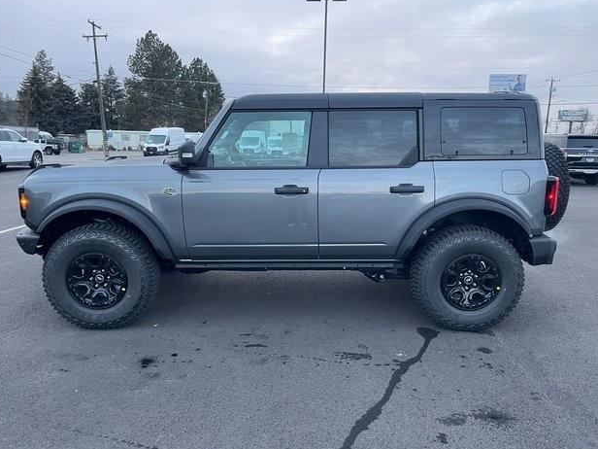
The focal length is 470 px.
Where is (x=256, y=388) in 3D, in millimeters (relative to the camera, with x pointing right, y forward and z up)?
(-280, 3102, -1084)

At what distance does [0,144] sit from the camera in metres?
19.3

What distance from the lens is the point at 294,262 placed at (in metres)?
4.04

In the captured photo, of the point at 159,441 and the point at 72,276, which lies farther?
the point at 72,276

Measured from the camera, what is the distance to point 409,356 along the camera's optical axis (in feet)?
11.7

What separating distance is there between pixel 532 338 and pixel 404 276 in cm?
115

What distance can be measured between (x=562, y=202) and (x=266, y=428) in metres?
3.40

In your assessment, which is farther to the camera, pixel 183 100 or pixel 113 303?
pixel 183 100

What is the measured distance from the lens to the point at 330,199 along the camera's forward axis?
12.6 feet

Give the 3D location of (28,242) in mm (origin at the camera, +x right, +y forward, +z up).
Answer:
(-2277, 3926, -151)

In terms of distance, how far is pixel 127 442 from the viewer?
2544 mm

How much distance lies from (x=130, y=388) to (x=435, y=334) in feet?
8.01

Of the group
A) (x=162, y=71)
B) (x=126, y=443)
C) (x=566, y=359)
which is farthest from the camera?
(x=162, y=71)

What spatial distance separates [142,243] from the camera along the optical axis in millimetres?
4012

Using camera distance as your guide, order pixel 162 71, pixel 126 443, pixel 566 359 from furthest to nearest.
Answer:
pixel 162 71 > pixel 566 359 > pixel 126 443

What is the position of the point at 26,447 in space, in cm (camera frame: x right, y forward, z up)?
(-145, 248, -119)

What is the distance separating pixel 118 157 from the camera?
5379 mm

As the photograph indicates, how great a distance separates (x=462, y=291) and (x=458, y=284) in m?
0.07

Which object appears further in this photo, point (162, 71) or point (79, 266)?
point (162, 71)

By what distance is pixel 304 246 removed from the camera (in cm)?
395

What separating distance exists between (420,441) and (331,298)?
2350mm

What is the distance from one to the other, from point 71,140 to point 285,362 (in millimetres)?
65697

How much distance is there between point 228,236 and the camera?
393 cm
